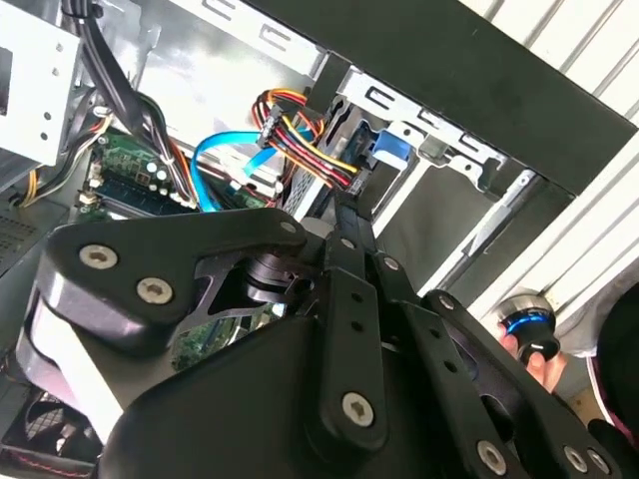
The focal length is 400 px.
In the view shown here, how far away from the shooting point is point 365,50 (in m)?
0.145

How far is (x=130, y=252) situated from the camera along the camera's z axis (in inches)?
2.94

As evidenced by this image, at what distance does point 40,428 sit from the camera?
13.41 inches

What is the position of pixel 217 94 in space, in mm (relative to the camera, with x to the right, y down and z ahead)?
(-82, -117, 321)

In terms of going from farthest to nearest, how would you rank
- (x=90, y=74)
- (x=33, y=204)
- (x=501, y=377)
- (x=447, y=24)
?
(x=33, y=204) → (x=90, y=74) → (x=447, y=24) → (x=501, y=377)

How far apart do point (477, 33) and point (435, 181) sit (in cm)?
16.1

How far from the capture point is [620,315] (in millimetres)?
662

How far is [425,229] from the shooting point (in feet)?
0.935

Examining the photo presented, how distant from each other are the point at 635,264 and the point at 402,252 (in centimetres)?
62.7

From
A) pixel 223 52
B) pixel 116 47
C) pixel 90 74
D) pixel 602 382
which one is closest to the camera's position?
pixel 90 74

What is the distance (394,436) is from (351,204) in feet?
0.313

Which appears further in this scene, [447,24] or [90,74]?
[90,74]

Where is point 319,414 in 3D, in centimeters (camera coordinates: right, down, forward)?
(0.0, 2.7, 6.0)

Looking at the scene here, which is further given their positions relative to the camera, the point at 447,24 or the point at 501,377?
the point at 447,24

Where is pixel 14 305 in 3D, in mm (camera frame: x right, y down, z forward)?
(-254, 57, 329)

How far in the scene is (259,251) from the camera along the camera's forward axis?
10.3 cm

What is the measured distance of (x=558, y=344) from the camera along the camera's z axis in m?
0.418

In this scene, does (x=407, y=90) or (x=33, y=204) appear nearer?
(x=407, y=90)

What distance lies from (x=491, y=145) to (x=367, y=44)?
0.222 ft

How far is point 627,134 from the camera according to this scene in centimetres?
16.6

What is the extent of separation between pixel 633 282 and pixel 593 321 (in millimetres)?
94

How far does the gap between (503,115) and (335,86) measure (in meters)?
0.069

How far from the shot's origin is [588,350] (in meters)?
0.727
